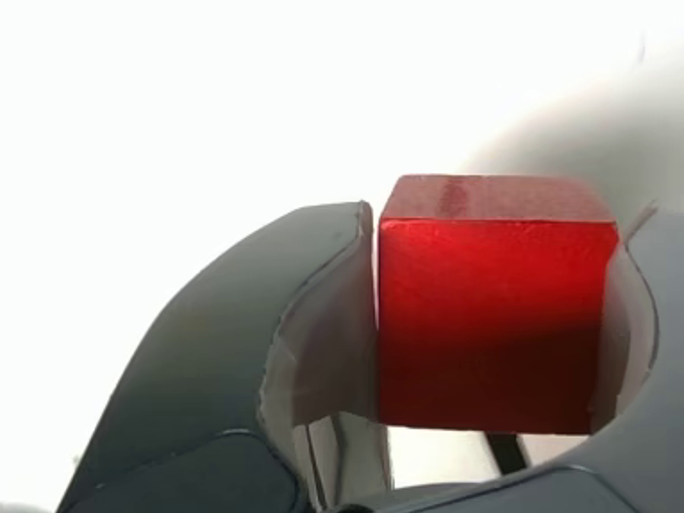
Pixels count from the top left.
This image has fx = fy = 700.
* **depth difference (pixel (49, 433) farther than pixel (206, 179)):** 7.1 cm
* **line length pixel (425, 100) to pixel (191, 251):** 13.7 cm
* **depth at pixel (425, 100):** 30.4 cm
